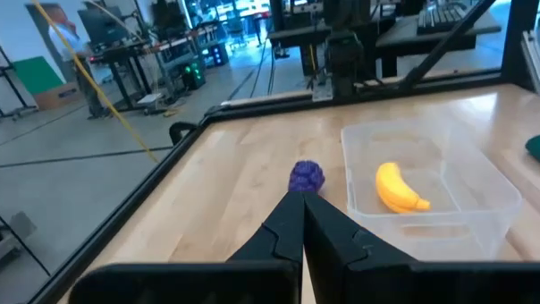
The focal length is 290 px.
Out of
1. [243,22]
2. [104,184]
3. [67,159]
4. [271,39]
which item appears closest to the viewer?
[271,39]

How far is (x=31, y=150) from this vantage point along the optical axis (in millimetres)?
3552

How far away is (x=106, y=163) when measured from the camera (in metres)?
2.74

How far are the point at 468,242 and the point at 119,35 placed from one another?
4245mm

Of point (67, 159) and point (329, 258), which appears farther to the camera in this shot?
point (67, 159)

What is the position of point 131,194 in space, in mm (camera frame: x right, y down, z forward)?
(-228, 70, 483)

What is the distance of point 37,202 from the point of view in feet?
7.60

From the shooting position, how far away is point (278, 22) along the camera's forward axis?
1.15 m

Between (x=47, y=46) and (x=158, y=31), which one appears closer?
(x=158, y=31)

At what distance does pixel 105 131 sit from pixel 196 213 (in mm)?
3752

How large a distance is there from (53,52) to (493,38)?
242.70 inches

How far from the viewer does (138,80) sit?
3.97 meters

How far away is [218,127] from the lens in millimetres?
719

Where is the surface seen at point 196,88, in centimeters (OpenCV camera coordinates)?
(-116.0, -100.9, 461.4)

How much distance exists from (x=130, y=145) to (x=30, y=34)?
135.85 inches

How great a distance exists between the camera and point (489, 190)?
0.931 ft

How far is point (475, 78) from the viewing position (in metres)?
0.63

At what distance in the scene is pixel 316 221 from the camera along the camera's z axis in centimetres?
8.1

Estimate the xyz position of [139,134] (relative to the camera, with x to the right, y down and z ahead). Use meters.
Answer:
(-1.440, -0.193, 3.244)

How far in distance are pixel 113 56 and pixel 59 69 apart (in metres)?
2.25

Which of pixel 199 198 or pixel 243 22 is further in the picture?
pixel 243 22

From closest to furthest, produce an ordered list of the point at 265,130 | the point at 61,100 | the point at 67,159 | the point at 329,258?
the point at 329,258 < the point at 265,130 < the point at 67,159 < the point at 61,100

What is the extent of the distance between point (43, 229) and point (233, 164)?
2.09 m
